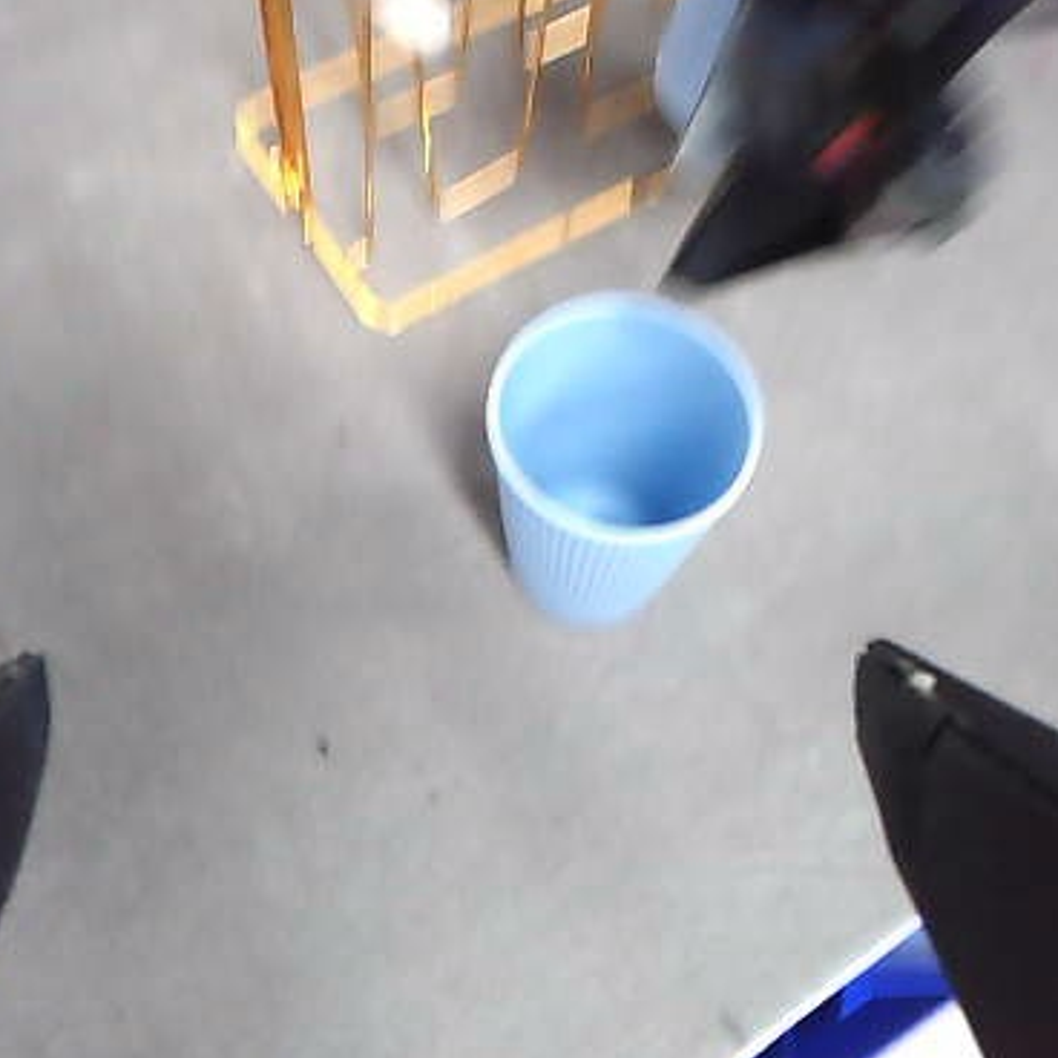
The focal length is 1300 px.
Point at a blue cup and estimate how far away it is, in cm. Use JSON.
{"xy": [625, 409], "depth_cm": 46.0}
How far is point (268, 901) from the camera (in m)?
0.434
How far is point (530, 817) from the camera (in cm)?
44.8
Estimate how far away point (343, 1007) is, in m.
0.418
